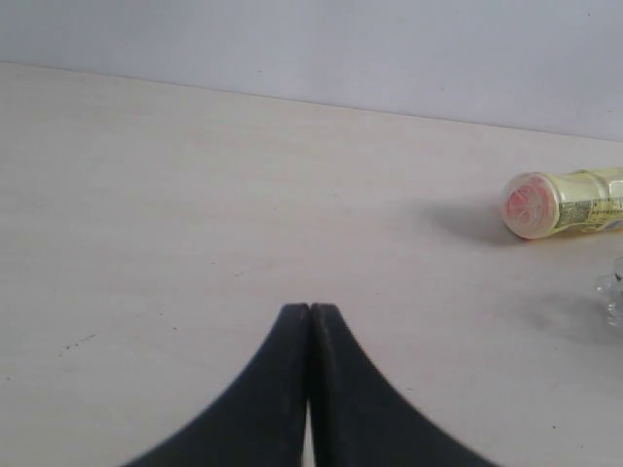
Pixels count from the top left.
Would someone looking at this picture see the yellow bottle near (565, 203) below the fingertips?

No.

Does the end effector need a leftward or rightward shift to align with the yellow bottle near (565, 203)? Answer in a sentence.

The side of the gripper that the yellow bottle near (565, 203) is on is the right.

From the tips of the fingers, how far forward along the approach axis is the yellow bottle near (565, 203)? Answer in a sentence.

Along the tool axis, the yellow bottle near (565, 203) sits beyond the tool tip by 30.8 cm.

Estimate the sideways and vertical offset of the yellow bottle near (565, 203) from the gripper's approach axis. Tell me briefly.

Go 22.7 cm to the right and 7.4 cm down.

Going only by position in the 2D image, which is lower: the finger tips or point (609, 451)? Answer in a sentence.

Point (609, 451) is lower in the 2D image.

